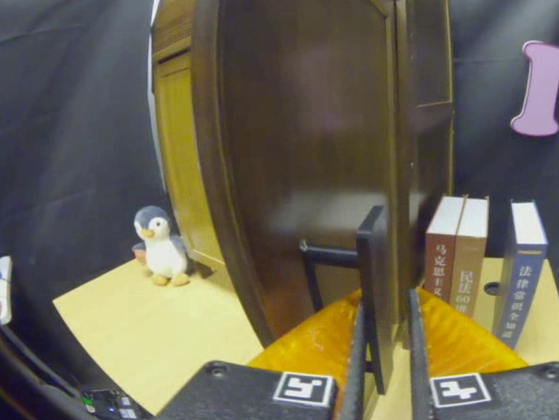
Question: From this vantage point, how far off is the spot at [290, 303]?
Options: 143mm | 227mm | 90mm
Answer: 143mm

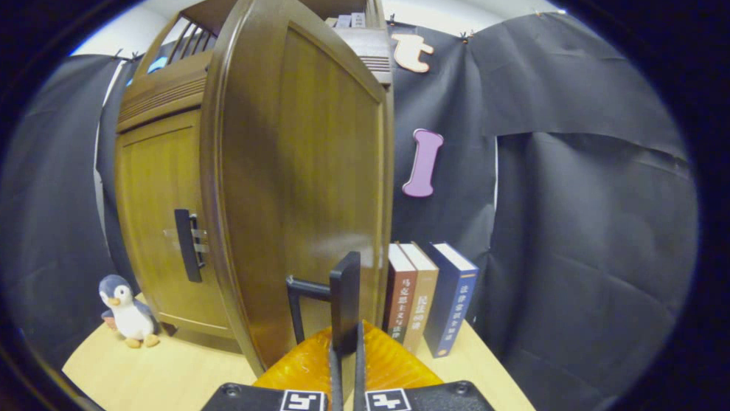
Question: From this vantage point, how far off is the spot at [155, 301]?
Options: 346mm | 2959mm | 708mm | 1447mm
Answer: 346mm

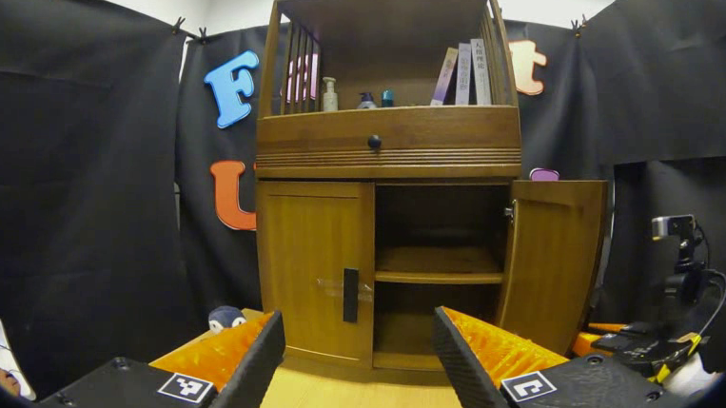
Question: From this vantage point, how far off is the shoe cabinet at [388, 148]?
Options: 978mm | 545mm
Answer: 545mm

